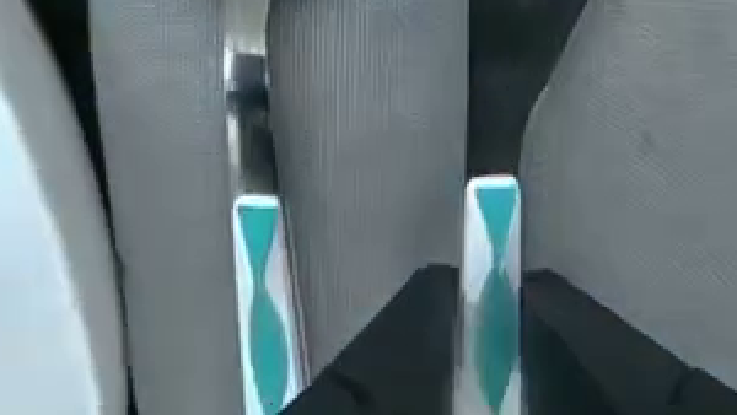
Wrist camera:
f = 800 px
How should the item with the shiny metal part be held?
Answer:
Grip it by its handle
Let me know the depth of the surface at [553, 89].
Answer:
about 10.3 cm
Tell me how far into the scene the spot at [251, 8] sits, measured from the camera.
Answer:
about 10.8 cm
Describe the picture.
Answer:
Two white handles with teal patterns, one joined to a shiny metal part, are seen among grey textured surfaces, with dark shapes at the bottom and a pale curved object at the left.
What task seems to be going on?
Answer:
Possibly picking up or sorting utensils
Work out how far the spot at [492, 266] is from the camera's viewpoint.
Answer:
about 11.1 cm
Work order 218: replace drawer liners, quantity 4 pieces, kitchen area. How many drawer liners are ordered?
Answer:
The work order lists 4 pieces.
